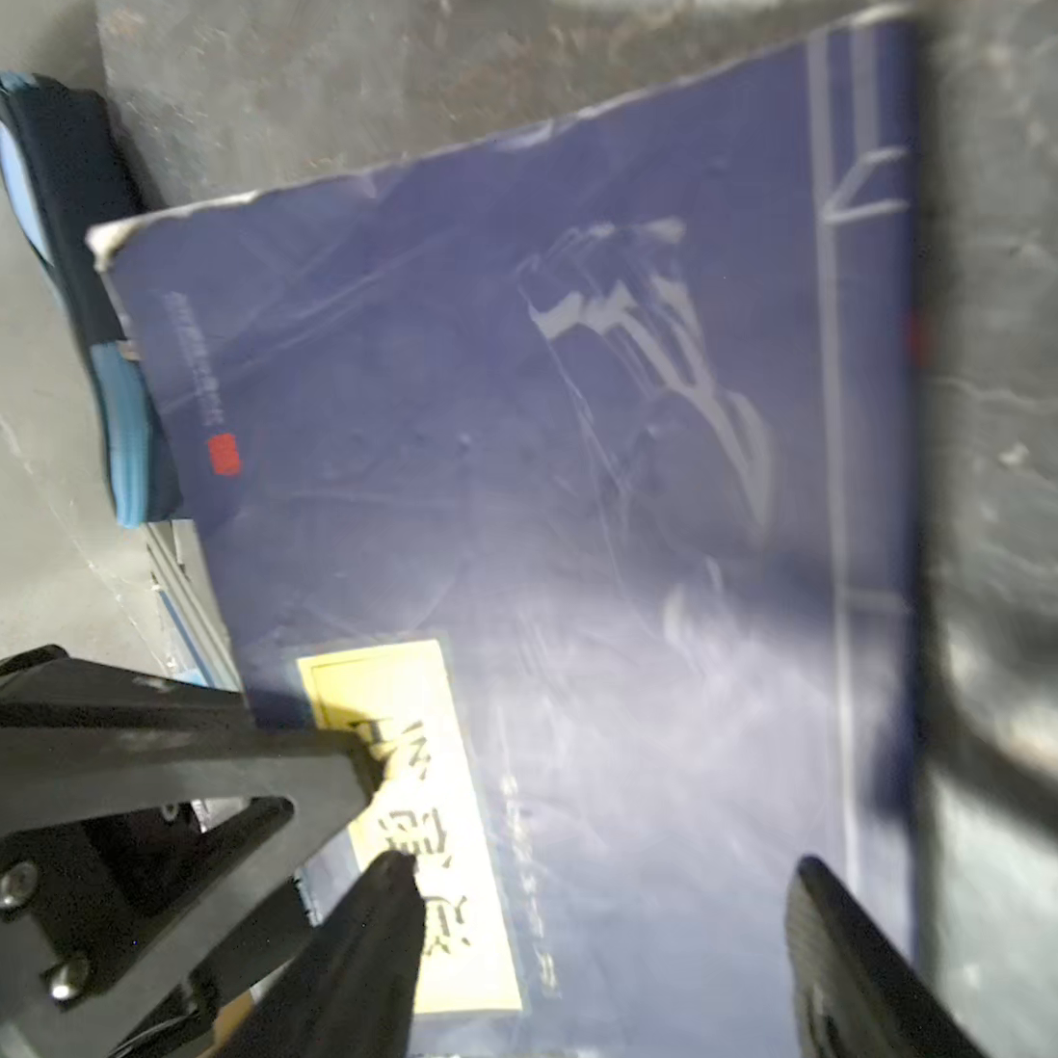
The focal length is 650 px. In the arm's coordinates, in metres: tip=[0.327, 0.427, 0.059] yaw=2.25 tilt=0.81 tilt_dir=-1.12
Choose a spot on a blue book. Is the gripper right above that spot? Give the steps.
Blue book: at (617, 437)
Spot straight below the gripper: (719, 777)
Offset right in the picture ≈ -0.019 m
Offset up in the picture ≈ 0.056 m
Picture right, in the arm's axes = (cos(yaw), sin(yaw)) = (cos(2.25), sin(2.25)) = (-0.628, 0.778)
Picture up, in the arm's axes = (-sin(yaw), cos(yaw)) = (-0.778, -0.628)
Move = offset right * picture right + offset up * picture up = -0.019 * (-0.628, 0.778) + 0.056 * (-0.778, -0.628) = (-0.032, -0.050) m
Goal = tip + move = (0.327, 0.427) + (-0.032, -0.050) = (0.295, 0.377) m
Length of the move = sqrt((-0.032)^2 + (-0.050)^2) = 0.059 m
Lined up (within 0.02 m)? 0.059 >= 0.02, so no
